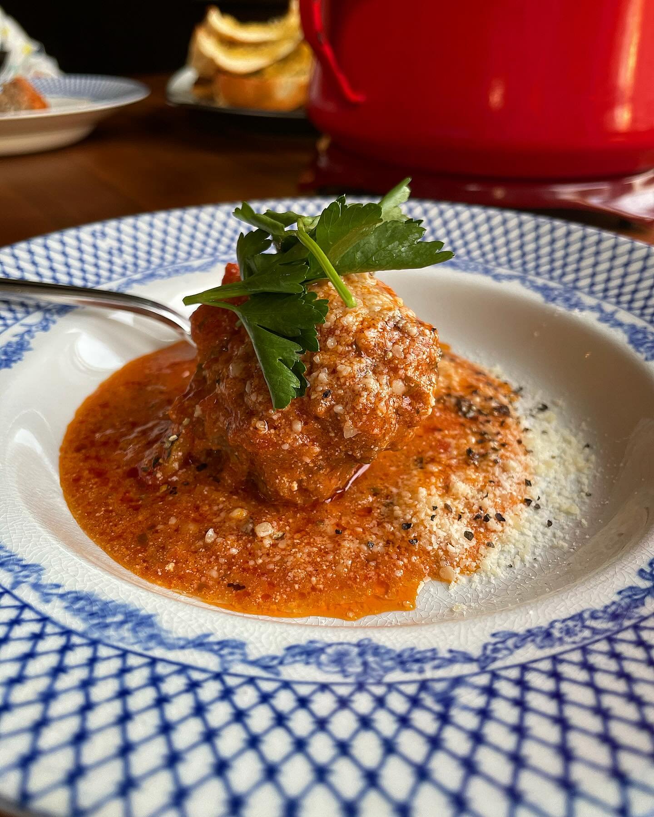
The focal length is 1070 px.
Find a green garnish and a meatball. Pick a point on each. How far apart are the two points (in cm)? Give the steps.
Green garnish: at (311, 262), depth ≈ 23.7 cm
Meatball: at (334, 404), depth ≈ 23.3 cm
Offset across the image ≈ 3.2 cm
Depth offset = 23.7 - 23.3 = 0.4 cm
Total distance = √(offset across the image² + depth offset²) = √(3.2² + 0.4²) = 3.2 cm
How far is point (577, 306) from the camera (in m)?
0.303
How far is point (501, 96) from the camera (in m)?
0.330
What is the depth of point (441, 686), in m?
0.188
